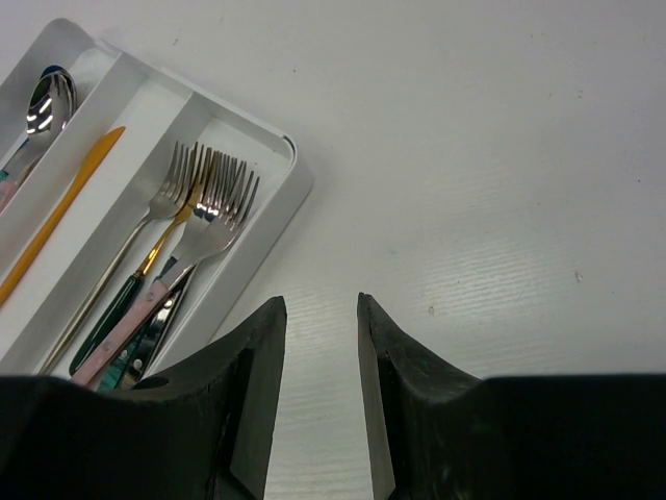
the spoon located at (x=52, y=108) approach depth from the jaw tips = 22.0cm.
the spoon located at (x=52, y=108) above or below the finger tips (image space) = Above.
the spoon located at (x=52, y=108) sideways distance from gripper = Left 22.2cm.
